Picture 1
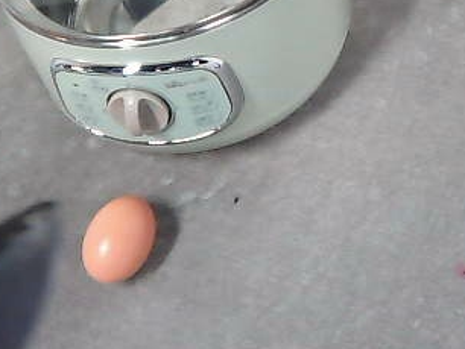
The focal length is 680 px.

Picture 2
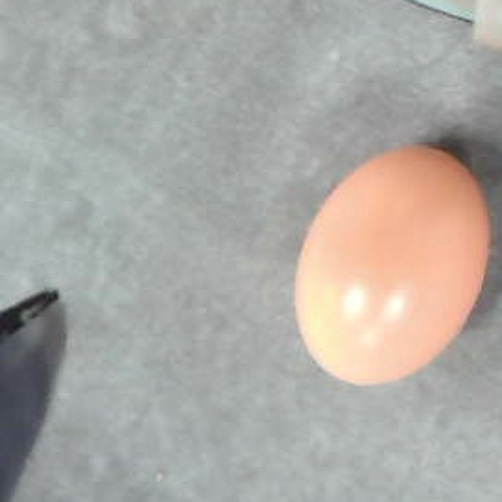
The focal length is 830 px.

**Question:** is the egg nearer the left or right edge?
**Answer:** Right

